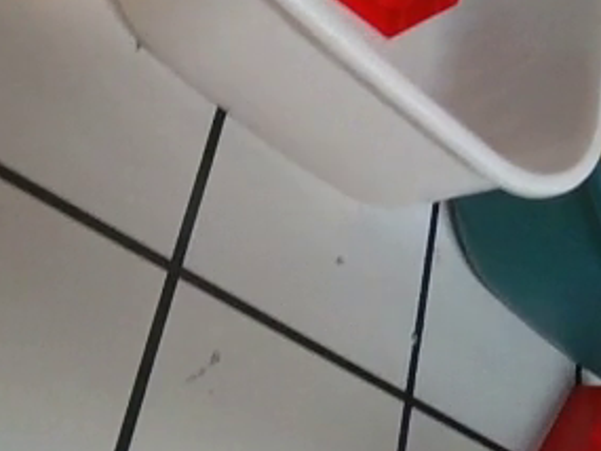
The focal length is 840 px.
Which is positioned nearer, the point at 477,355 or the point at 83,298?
the point at 83,298

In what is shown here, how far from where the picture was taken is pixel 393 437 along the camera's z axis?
10.71 inches

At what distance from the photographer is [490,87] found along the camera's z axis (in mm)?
304

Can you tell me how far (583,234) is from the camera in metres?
0.28

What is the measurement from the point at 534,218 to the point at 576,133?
0.116ft

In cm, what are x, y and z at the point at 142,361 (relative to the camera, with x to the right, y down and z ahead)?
(-4.1, 3.5, 21.2)

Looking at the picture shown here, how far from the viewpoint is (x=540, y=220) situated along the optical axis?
283 mm

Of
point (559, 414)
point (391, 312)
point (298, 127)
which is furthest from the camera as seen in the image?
point (559, 414)

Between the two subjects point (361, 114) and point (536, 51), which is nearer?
point (361, 114)

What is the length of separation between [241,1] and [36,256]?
79 mm

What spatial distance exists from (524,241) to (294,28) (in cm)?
13.3

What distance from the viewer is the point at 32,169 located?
20.2cm

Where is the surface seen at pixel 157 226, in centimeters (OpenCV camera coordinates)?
(-3.9, 0.0, 22.5)

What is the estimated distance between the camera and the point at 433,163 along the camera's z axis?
0.764 ft

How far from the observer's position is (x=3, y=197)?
0.20m

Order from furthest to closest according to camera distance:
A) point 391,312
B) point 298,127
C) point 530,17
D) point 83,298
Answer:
point 530,17 → point 391,312 → point 298,127 → point 83,298

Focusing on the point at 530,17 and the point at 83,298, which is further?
the point at 530,17

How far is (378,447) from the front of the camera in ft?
0.87

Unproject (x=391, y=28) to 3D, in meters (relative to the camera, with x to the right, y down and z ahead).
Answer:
(0.032, -0.071, 0.305)

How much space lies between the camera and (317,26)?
0.19 meters

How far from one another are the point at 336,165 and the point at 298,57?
5.4 cm

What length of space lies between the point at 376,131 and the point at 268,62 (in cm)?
3.5

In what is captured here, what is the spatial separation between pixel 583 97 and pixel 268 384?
0.13 m
